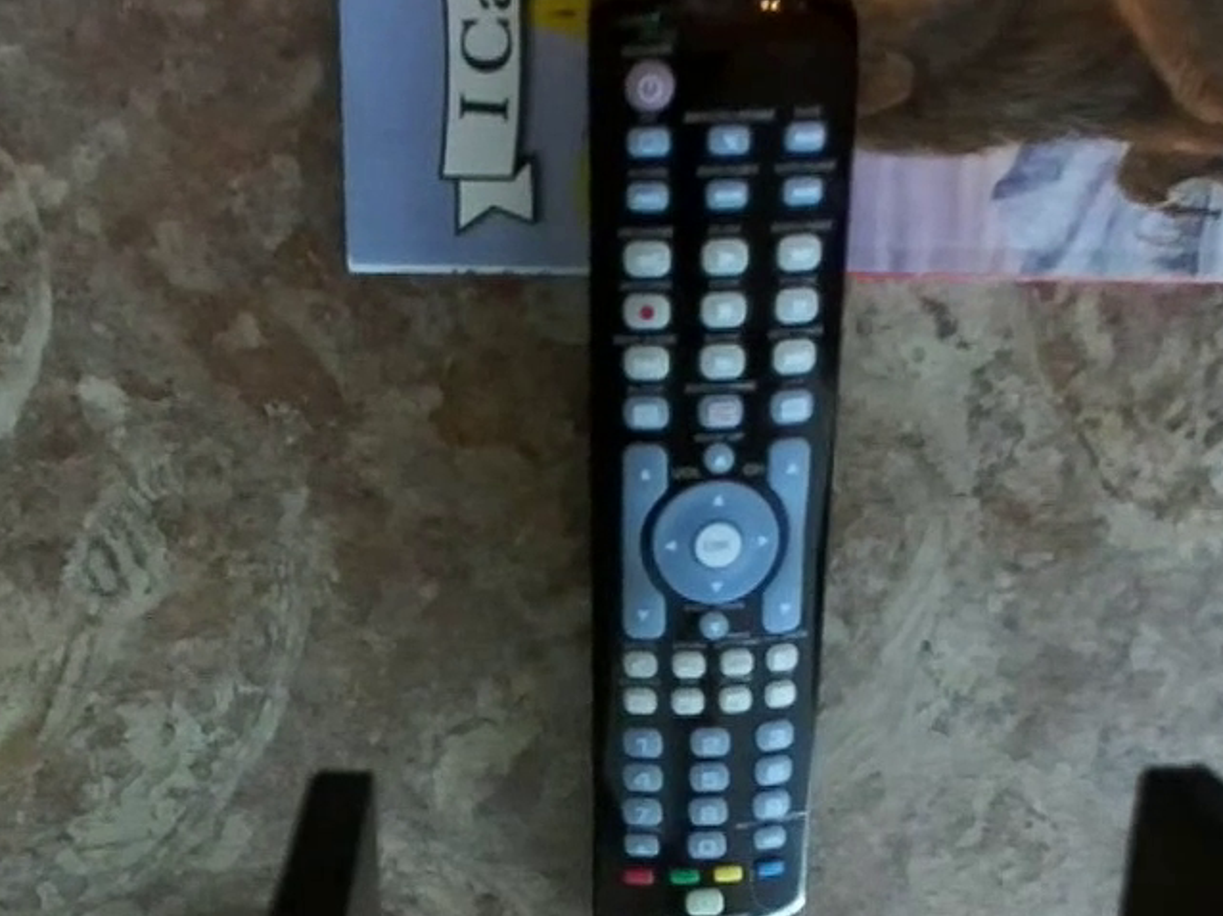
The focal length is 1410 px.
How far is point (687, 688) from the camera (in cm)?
27.1
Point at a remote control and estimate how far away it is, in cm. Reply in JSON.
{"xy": [723, 46], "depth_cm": 22.6}
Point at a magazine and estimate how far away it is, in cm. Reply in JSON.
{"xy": [466, 4], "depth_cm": 25.8}
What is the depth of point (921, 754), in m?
0.327
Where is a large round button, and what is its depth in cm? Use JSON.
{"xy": [714, 526], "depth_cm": 25.8}
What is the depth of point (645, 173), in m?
0.234
